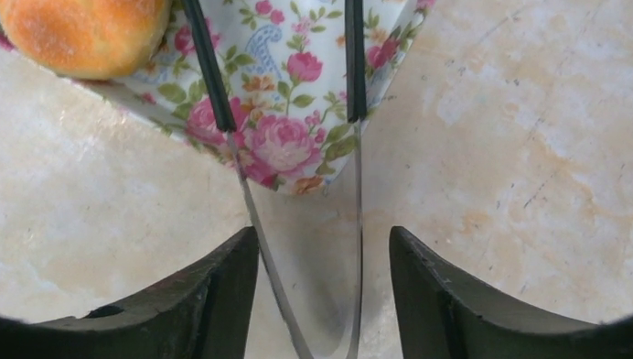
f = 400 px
What's the 3D distance pixel (310, 226) to pixel (307, 255) in m?
Answer: 0.013
What's the distance to pixel (95, 126) from the camera position in m?
Answer: 0.181
How far does pixel (307, 255) lie from the point of view of this shot in m?
Answer: 0.183
Is pixel (350, 187) nearer than 0.4 m to the camera or not?
Answer: Yes.
Based on this photo, what's the distance between pixel (423, 160) and pixel (495, 39) in m?
Answer: 0.071
